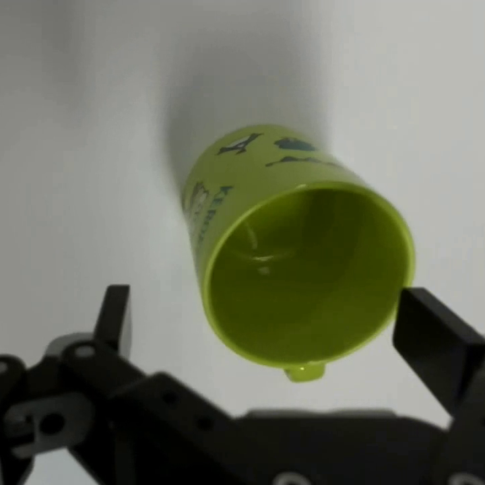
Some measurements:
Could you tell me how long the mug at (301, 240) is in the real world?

I'd guess 11.7 cm.

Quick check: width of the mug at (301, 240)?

The mug at (301, 240): about 8.2 cm.

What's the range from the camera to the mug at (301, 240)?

Somewhere near 27.7 cm.

